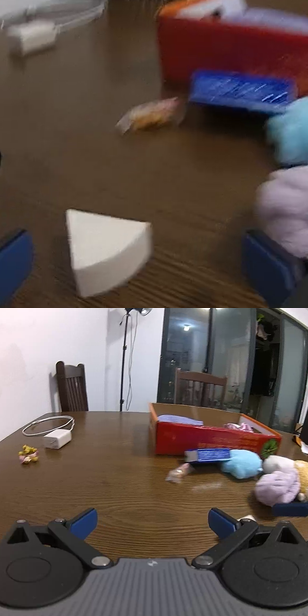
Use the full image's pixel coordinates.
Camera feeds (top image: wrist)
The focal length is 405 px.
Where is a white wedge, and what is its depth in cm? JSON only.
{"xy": [107, 251], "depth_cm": 17.7}
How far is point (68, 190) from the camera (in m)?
0.254
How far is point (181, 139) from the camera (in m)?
0.301
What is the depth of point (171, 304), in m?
0.174
